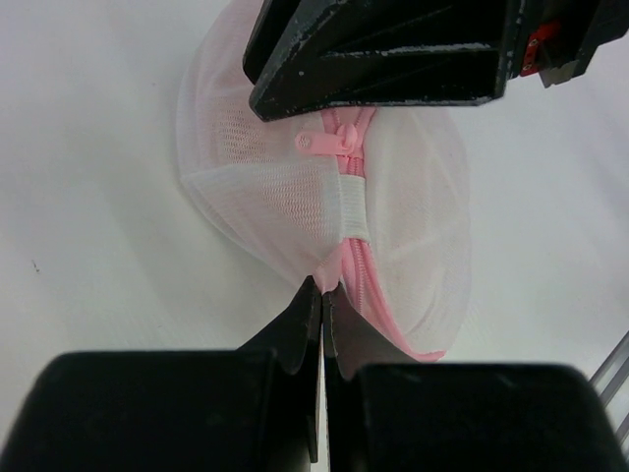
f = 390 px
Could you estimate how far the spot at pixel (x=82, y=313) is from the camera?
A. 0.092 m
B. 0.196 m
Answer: B
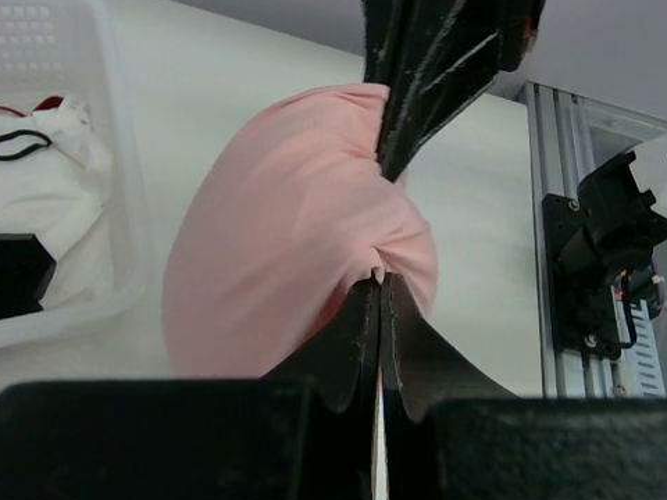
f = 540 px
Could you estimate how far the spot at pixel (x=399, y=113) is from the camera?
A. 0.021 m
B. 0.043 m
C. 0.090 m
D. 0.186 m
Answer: D
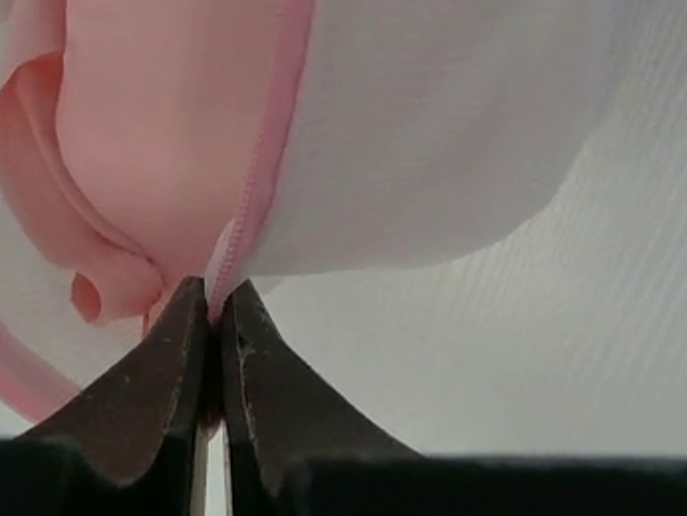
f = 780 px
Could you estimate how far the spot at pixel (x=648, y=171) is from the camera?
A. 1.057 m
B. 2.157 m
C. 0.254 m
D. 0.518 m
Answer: C
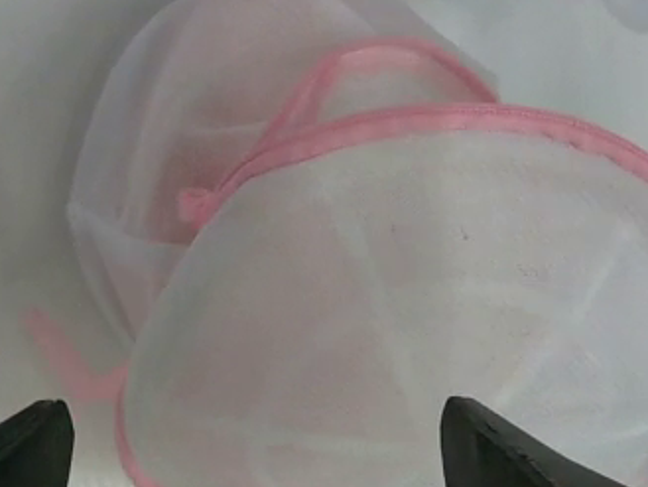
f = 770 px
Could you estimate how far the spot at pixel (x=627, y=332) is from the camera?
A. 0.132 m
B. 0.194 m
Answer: B
